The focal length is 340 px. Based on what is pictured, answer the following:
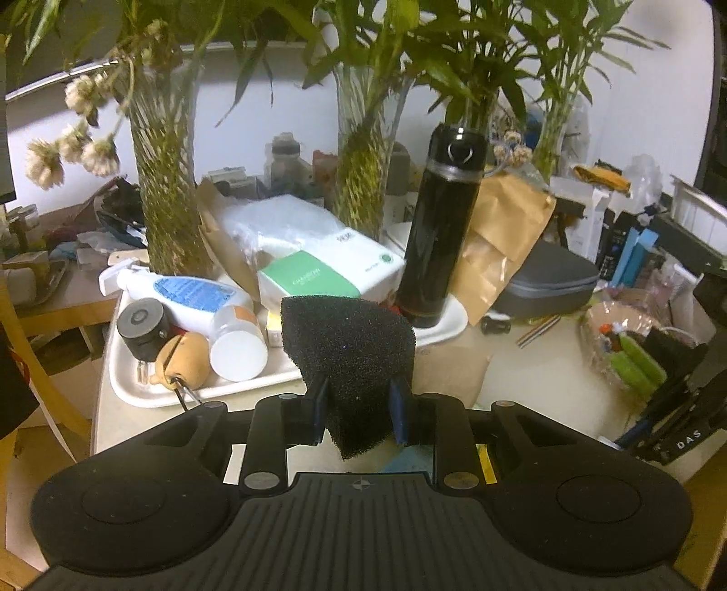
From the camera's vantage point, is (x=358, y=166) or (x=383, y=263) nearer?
(x=383, y=263)

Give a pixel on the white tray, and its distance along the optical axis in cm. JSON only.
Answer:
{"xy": [136, 391], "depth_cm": 26.6}

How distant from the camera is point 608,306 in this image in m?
0.463

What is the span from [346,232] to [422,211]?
9.3cm

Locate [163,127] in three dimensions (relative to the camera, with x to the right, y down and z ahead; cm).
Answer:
(-21.7, -19.4, 29.0)

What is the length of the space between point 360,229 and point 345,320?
310 millimetres

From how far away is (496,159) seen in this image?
398 millimetres

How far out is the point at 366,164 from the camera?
407 millimetres

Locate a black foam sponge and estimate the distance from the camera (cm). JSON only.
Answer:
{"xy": [348, 350], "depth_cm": 14.7}

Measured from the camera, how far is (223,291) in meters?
0.354

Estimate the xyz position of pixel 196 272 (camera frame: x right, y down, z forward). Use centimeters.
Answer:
(-21.2, -3.9, 40.2)

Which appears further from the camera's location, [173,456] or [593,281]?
[593,281]

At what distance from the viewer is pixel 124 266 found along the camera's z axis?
379mm

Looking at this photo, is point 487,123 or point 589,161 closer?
point 487,123

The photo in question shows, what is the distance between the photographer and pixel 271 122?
78.8 cm

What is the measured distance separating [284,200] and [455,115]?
1.069ft

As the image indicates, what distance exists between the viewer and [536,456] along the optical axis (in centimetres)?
6.0

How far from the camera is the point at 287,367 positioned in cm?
33.3

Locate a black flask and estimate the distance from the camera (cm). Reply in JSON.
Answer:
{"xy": [443, 237], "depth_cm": 35.1}

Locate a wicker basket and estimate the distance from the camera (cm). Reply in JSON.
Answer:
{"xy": [632, 346], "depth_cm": 35.7}

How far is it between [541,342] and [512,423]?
15.99 inches

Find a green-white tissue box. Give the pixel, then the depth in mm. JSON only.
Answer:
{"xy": [327, 273], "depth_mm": 327}

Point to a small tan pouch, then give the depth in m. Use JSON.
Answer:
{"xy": [182, 362], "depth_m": 0.262}
